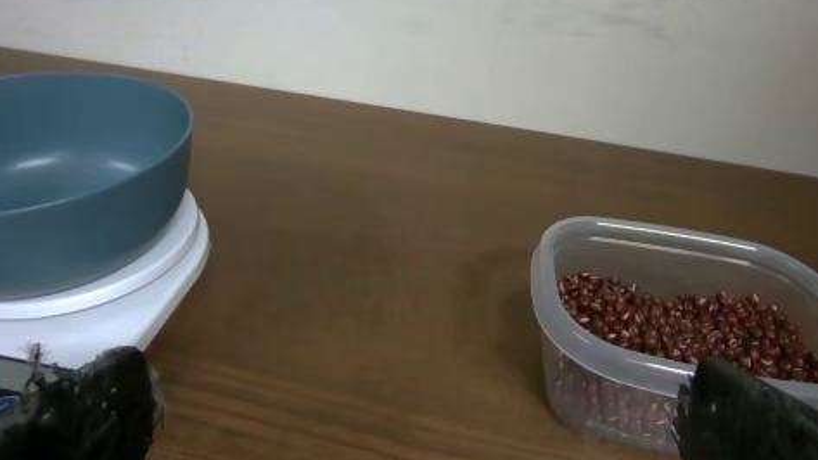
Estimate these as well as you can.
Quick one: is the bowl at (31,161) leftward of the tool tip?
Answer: yep
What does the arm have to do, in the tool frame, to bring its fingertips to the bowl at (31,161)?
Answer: left by 25.4 cm; down by 6.9 cm; forward by 25.5 cm
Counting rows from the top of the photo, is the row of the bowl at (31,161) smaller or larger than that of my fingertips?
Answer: smaller
